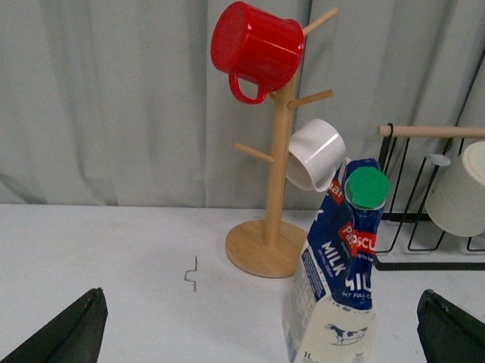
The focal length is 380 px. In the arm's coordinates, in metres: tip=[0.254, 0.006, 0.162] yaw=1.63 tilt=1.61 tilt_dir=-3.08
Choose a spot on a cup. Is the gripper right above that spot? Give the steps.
Cup: at (317, 148)
Going straight down, the gripper lands: below the picture
Offset right in the picture ~ 0.114 m
Offset up in the picture ~ 0.371 m
Picture right, in the arm's axes = (cos(yaw), sin(yaw)) = (cos(1.63), sin(1.63)) = (-0.059, 0.998)
Picture up, in the arm's axes = (-sin(yaw), cos(yaw)) = (-0.998, -0.059)
Move = offset right * picture right + offset up * picture up = 0.114 * (-0.059, 0.998) + 0.371 * (-0.998, -0.059) = (-0.377, 0.092) m
New position = tip + move = (0.254, 0.006) + (-0.377, 0.092) = (-0.123, 0.098) m
Distance to move = sqrt((-0.377)**2 + 0.092**2) = 0.388 m
Lined up (within 0.02 m)? 0.388 >= 0.02, so no
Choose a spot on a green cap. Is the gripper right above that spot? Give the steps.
Green cap: at (367, 187)
Going straight down, the gripper lands: below the picture
Offset right in the picture ~ 0.103 m
Offset up in the picture ~ 0.177 m
Picture right, in the arm's axes = (cos(yaw), sin(yaw)) = (cos(1.63), sin(1.63)) = (-0.059, 0.998)
Picture up, in the arm's axes = (-sin(yaw), cos(yaw)) = (-0.998, -0.059)
Move = offset right * picture right + offset up * picture up = 0.103 * (-0.059, 0.998) + 0.177 * (-0.998, -0.059) = (-0.183, 0.092) m
New position = tip + move = (0.254, 0.006) + (-0.183, 0.092) = (0.071, 0.098) m
Distance to move = sqrt((-0.183)**2 + 0.092**2) = 0.205 m
Lined up (within 0.02 m)? 0.205 >= 0.02, so no
